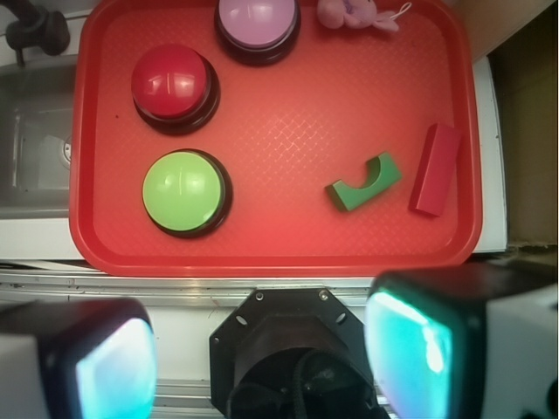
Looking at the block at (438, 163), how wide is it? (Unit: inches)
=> Roughly 1.3 inches
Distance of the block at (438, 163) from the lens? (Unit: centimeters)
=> Roughly 27.8 centimeters
